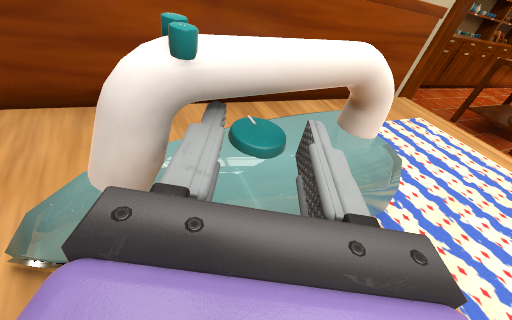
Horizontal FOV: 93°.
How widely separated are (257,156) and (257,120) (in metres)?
0.035

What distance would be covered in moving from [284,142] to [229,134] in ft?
0.124

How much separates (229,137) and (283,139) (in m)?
0.037

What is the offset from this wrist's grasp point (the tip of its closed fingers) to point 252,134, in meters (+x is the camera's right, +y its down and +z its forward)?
(-0.007, 0.001, 0.011)

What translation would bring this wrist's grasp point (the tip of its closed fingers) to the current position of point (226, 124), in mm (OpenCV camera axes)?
(-44, -29, 170)

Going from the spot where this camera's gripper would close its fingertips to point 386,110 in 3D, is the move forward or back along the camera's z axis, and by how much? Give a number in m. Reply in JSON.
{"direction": "forward", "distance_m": 0.042}

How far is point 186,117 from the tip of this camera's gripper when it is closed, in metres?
0.193

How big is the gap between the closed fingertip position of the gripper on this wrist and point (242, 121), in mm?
27

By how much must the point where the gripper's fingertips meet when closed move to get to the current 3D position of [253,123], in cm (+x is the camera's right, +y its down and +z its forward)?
(-0.6, -0.8, 2.0)

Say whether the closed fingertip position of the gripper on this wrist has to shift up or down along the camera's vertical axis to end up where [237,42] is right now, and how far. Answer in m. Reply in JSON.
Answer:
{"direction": "up", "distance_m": 0.038}

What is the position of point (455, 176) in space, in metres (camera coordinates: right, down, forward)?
(0.279, 0.023, 0.338)

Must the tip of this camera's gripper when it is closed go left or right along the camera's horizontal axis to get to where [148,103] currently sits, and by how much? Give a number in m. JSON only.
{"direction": "left", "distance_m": 0.051}

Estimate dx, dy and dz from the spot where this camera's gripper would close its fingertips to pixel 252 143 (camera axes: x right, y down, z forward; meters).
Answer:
(-0.007, 0.008, 0.003)

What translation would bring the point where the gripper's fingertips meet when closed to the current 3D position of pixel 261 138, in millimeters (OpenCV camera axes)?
(-1, 4, 9)

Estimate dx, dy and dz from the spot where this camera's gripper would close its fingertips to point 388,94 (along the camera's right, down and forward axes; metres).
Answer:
(0.096, -0.031, 0.031)

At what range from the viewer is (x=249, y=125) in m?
0.171

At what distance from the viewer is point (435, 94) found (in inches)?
156.32

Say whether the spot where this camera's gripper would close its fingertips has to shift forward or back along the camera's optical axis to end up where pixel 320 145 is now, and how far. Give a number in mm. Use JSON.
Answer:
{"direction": "back", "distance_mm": 29}

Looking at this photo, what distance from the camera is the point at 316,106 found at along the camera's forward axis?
42.8cm

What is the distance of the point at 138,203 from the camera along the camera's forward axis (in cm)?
6.3
